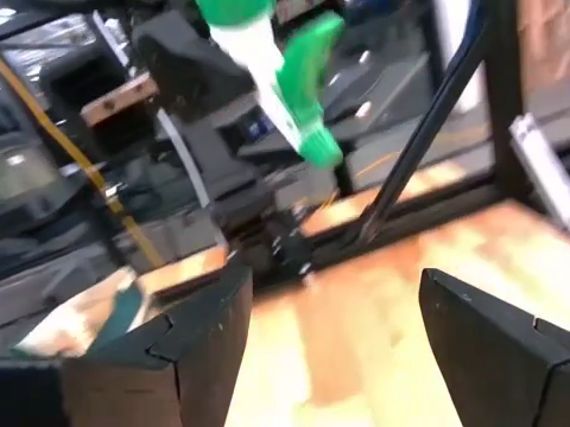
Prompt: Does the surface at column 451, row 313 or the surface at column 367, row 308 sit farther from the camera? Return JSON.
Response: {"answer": "surface at column 367, row 308"}

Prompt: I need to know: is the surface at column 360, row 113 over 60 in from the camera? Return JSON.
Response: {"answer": false}

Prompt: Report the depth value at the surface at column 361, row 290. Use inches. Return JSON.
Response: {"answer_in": 18.9}

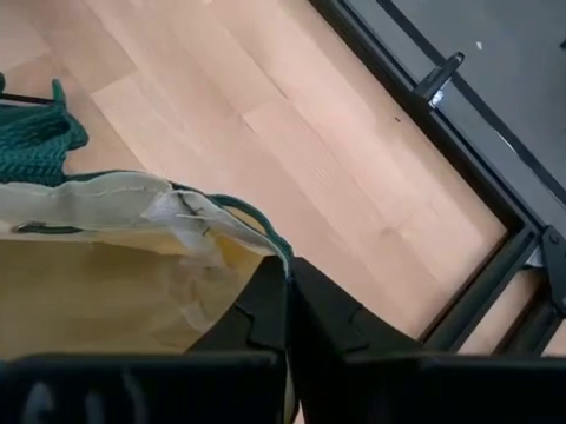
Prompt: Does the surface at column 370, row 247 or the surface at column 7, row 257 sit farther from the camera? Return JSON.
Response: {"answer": "surface at column 370, row 247"}

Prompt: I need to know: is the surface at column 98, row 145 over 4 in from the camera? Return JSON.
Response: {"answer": true}

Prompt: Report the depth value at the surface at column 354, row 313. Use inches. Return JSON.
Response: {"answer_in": 2.9}

